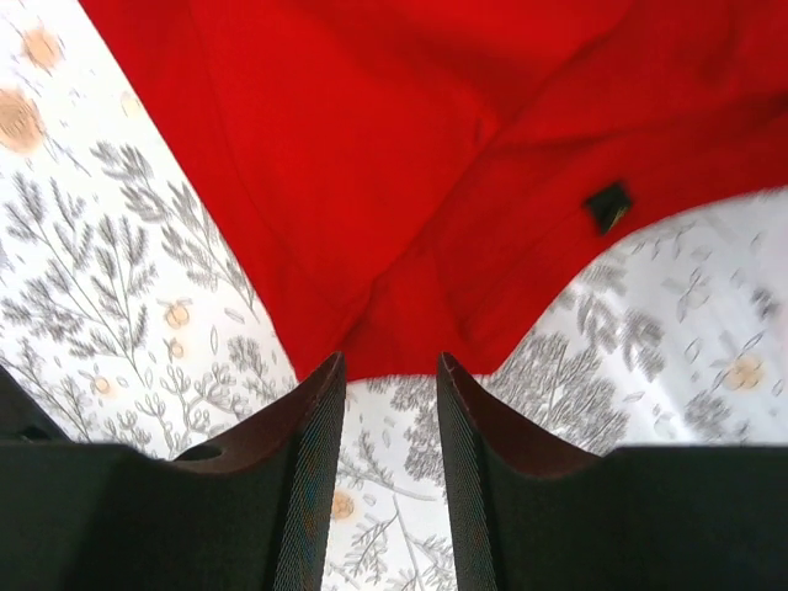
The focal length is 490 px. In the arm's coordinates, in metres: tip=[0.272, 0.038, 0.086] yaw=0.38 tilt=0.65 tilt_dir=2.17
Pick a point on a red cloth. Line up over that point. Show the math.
Red cloth: pixel (395, 159)
Going straight down, the gripper lands at: (416, 309)
Gap right in the picture ≈ -0.008 m
Gap up in the picture ≈ 0.063 m
Picture right, in the arm's axes = (cos(yaw), sin(yaw)) = (cos(0.38), sin(0.38)) = (0.929, 0.371)
Picture up, in the arm's axes = (-sin(yaw), cos(yaw)) = (-0.371, 0.929)
Move = gap right · picture right + gap up · picture up = -0.008 · (0.929, 0.371) + 0.063 · (-0.371, 0.929) = (-0.031, 0.056) m
Target = tip + move = (0.272, 0.038) + (-0.031, 0.056) = (0.241, 0.094) m
Length of the move = √((-0.031)² + 0.056²) = 0.064 m
Already lined up (within 0.02 m)? 0.064 ≥ 0.02, so no
